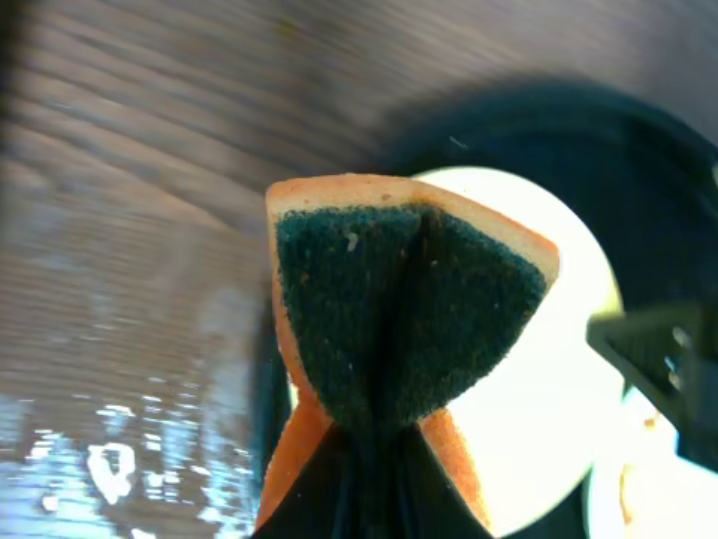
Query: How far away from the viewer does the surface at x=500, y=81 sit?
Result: Approximately 26.9 cm.
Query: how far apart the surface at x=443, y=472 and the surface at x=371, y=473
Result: My estimate is 1.3 cm.
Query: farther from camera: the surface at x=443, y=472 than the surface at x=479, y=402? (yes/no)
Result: no
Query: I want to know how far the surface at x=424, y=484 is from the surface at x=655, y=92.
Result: approx 32.9 cm
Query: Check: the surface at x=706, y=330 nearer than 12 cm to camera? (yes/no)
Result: no
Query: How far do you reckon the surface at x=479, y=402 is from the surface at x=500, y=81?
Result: Around 17.8 cm.
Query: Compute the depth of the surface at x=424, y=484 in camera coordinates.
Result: Somewhere near 6.6 cm.
